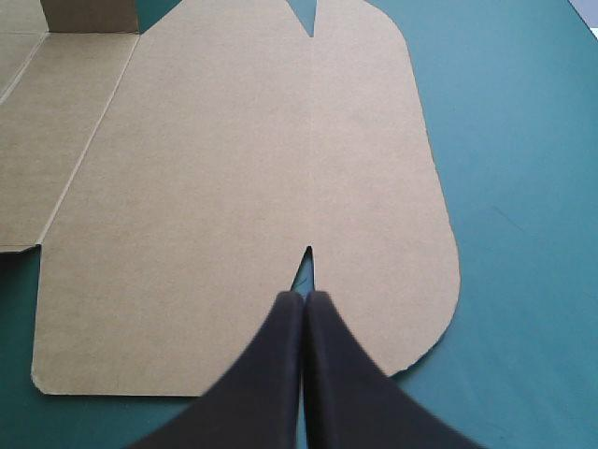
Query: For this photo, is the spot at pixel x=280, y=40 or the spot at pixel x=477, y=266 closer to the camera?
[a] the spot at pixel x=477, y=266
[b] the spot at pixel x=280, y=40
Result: a
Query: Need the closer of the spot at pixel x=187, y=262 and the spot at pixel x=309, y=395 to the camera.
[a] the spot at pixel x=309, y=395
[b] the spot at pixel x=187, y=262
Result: a
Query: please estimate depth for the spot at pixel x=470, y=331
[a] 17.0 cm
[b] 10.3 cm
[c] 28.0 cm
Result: c
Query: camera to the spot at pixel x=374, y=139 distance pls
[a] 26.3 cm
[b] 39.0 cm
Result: b
